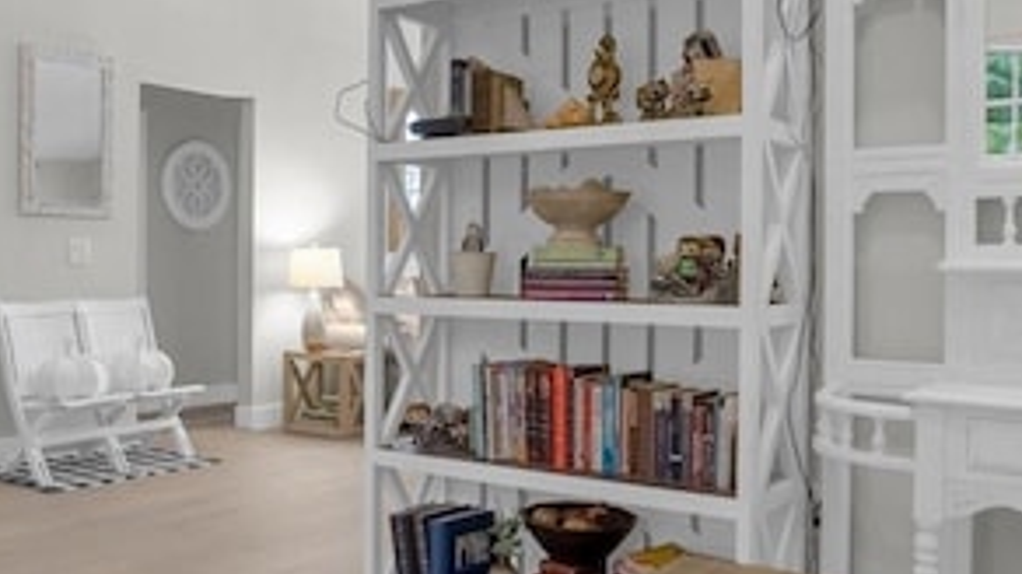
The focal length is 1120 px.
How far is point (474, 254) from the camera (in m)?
2.914
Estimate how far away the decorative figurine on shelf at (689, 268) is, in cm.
252.0
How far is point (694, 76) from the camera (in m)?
2.527
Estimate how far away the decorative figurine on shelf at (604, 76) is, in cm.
274.6
